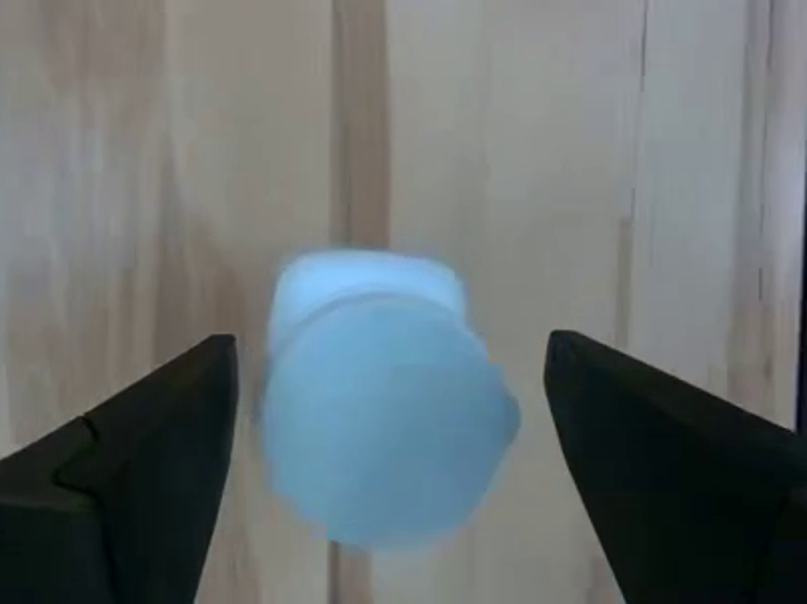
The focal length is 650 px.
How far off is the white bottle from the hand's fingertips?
0.7 in
